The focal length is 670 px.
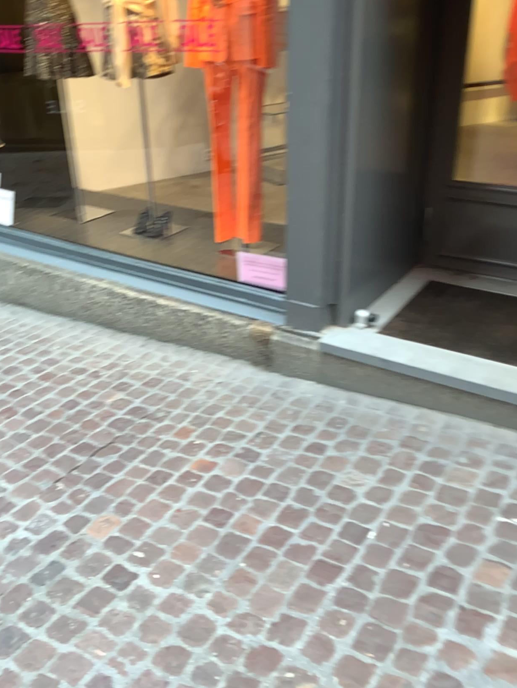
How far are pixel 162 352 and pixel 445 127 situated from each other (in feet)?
6.02

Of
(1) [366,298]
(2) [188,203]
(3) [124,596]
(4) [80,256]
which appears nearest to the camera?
(3) [124,596]

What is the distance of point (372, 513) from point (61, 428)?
1.41m

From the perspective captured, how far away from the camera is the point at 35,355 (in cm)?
357

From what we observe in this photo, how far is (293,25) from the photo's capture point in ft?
8.17

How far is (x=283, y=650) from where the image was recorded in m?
1.82

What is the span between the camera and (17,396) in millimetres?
3183

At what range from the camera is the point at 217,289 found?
3347 millimetres

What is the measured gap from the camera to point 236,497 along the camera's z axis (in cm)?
241

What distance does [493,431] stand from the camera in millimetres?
2615

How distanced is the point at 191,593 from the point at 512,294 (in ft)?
7.14

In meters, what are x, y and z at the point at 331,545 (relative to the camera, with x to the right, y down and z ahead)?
(0.23, 0.64, 2.16)

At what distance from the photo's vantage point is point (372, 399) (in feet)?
9.43

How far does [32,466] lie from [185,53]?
1.93 meters

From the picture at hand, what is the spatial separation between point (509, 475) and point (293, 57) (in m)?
1.72

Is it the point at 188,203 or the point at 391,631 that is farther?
the point at 188,203

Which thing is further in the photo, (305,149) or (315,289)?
(315,289)

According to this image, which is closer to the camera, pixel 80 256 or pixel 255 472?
pixel 255 472

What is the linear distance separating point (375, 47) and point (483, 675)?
7.51 feet

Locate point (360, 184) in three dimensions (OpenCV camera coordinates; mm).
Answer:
(443, -699, 2930)

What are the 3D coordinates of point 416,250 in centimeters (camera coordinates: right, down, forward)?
(87, -51, 368)

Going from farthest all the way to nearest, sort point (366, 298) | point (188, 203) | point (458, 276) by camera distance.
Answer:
point (188, 203) → point (458, 276) → point (366, 298)

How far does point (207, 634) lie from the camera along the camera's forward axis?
1883mm
